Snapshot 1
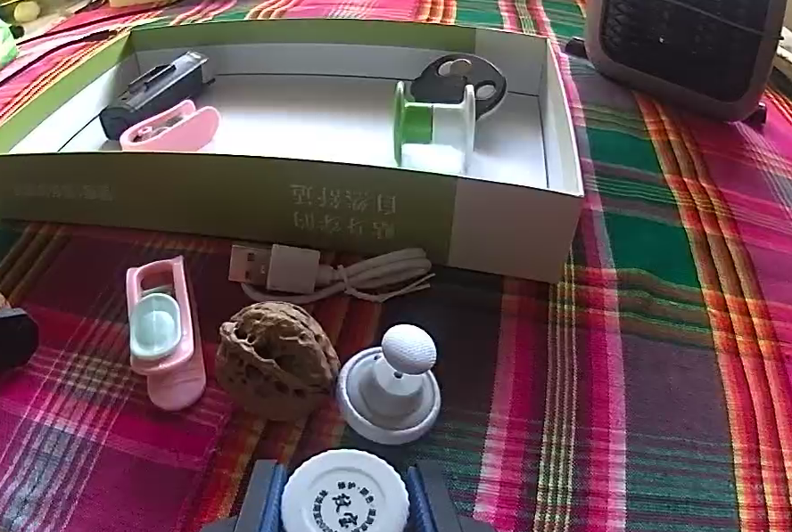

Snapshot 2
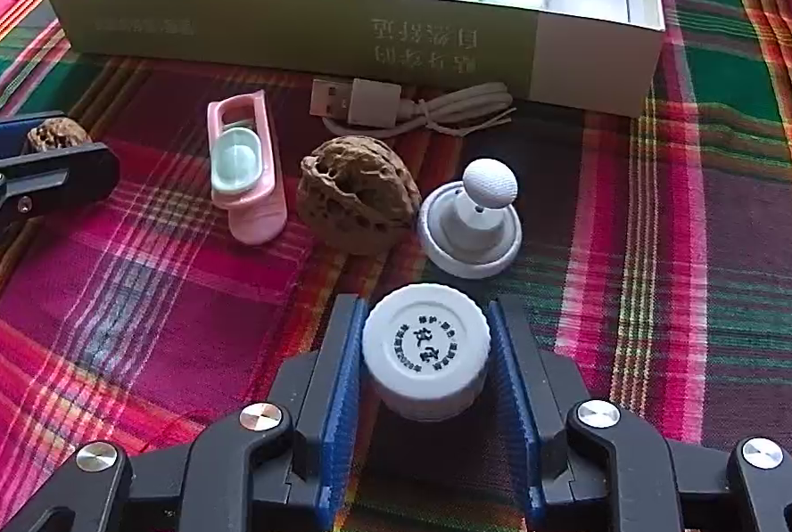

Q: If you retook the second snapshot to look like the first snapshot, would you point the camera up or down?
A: up
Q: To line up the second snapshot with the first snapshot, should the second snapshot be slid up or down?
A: down
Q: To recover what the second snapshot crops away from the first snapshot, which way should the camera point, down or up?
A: up
